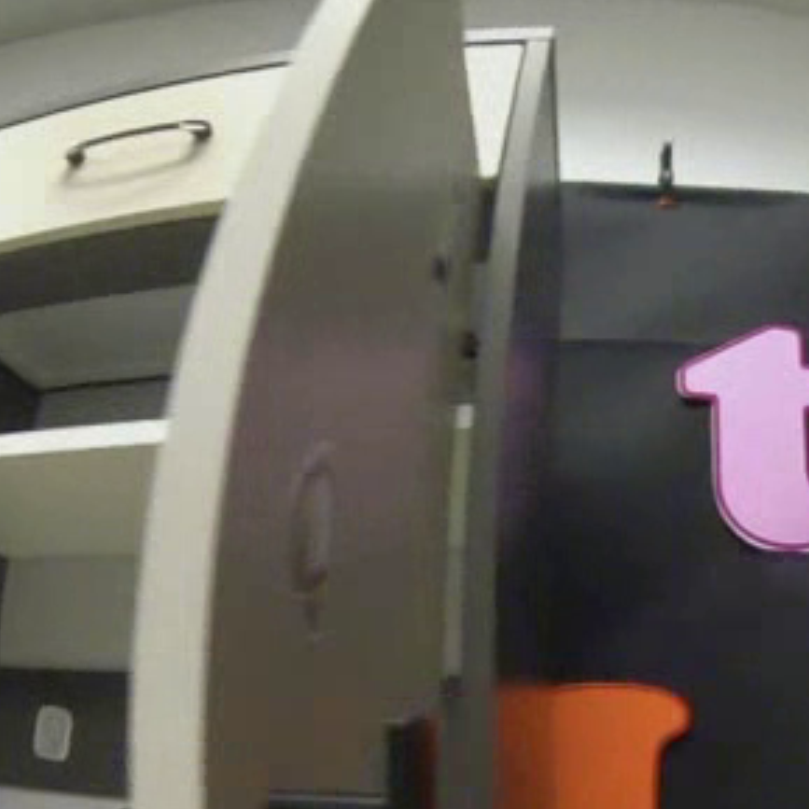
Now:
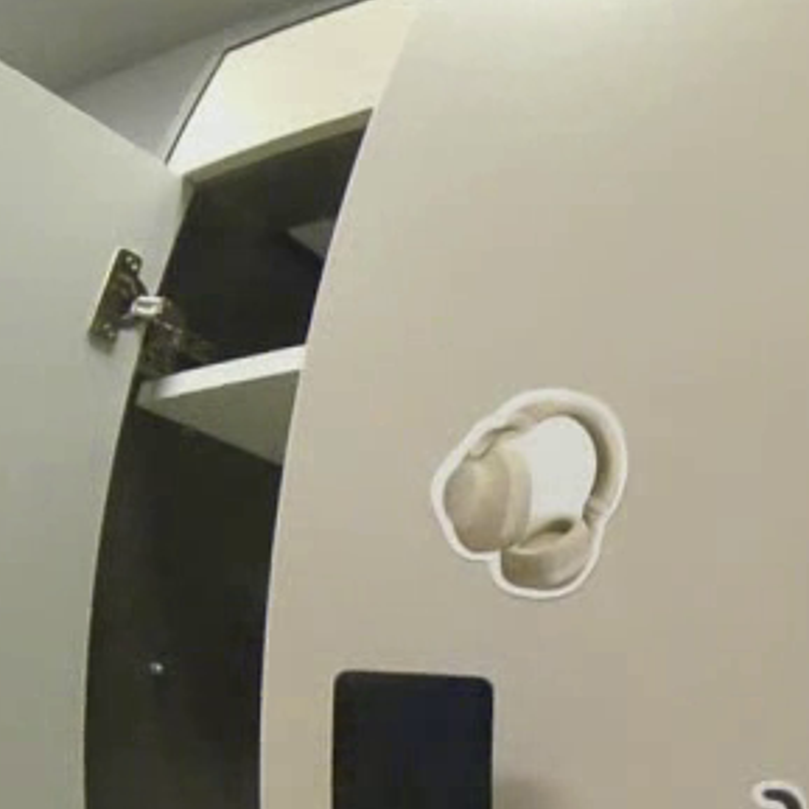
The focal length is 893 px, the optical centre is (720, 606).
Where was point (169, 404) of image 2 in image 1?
out of view
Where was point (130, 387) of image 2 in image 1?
out of view
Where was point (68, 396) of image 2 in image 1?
out of view
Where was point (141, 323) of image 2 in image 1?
out of view
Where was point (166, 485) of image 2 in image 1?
out of view
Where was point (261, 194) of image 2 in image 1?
out of view
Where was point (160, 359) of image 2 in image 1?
out of view
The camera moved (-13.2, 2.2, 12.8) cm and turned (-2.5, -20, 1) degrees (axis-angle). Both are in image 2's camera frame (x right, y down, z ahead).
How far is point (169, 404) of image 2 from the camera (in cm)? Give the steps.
In image 1: out of view, so can't triangulate
Estimated depth ≈ 44.2 cm
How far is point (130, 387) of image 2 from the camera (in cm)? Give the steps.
In image 1: out of view, so can't triangulate
Estimated depth ≈ 41.7 cm
